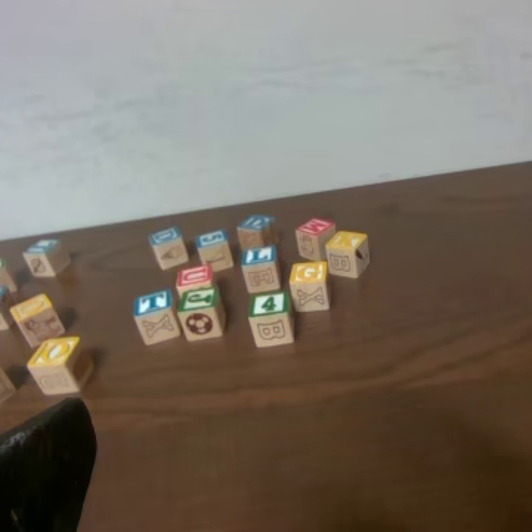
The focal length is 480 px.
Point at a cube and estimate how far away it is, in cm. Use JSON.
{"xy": [269, 316], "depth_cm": 36.2}
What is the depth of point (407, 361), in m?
0.344
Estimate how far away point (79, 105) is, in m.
0.551
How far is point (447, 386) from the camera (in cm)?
31.9
